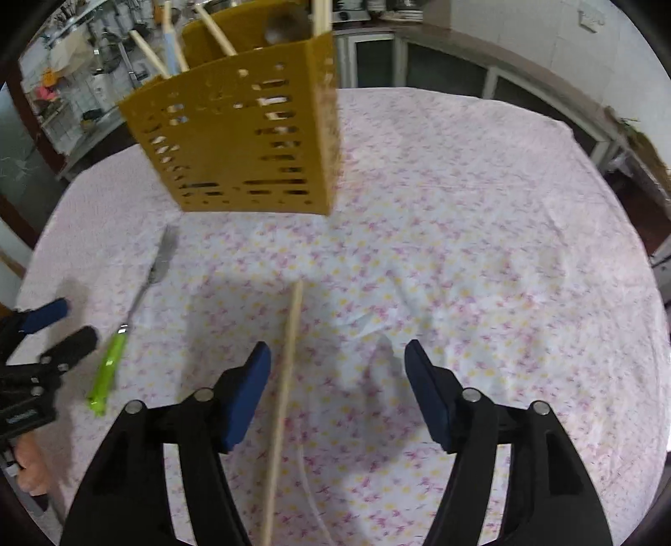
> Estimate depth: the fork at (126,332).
15.8 cm.
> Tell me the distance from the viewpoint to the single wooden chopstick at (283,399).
13.4 cm.
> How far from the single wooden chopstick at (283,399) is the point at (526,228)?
22.7 cm.
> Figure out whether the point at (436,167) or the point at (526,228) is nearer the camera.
The point at (526,228).
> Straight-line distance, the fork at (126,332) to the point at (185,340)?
6.9 cm.
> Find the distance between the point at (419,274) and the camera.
16.5 cm.
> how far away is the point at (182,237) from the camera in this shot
19.8 cm.
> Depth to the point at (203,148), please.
14.9 cm.
